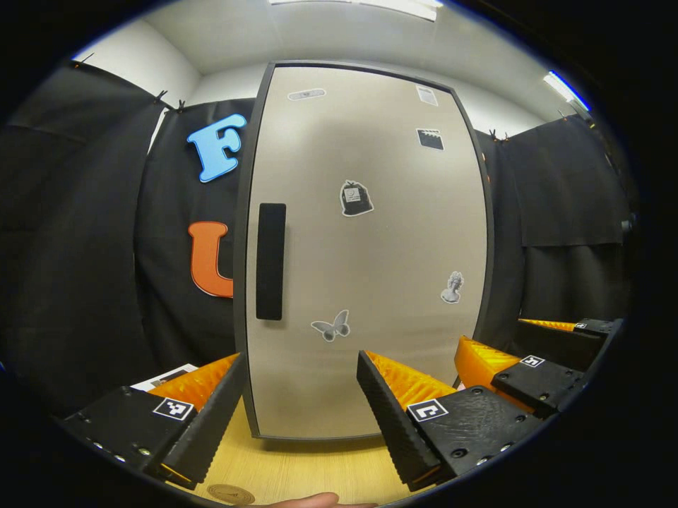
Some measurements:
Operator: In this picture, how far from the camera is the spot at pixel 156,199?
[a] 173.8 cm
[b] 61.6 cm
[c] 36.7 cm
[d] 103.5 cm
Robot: [b]
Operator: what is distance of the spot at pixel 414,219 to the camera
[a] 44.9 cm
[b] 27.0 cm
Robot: [b]
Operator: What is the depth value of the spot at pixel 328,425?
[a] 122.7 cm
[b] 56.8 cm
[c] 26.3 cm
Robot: [c]
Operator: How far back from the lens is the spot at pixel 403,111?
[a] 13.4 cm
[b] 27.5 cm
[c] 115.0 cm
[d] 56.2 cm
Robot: [b]
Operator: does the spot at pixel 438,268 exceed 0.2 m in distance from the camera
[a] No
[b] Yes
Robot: [b]
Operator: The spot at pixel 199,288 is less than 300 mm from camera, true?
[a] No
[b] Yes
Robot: [a]
